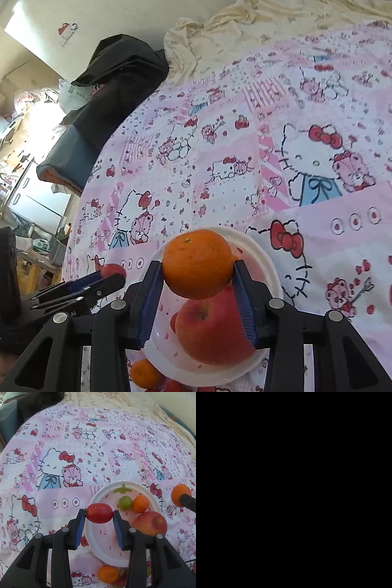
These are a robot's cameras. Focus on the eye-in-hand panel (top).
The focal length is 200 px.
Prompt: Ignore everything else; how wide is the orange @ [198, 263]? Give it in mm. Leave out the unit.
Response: 42

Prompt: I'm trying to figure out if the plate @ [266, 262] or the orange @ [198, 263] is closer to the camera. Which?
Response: orange

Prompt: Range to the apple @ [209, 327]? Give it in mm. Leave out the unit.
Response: 150

